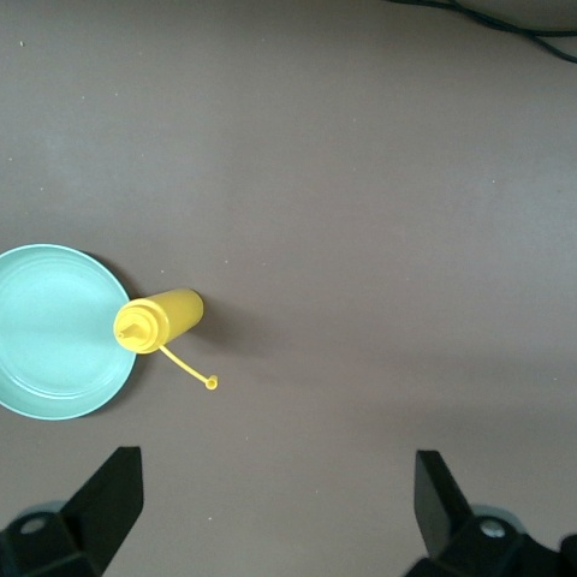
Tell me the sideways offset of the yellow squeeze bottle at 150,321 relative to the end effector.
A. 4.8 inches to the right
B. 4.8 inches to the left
B
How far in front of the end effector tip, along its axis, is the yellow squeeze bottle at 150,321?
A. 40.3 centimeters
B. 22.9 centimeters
B
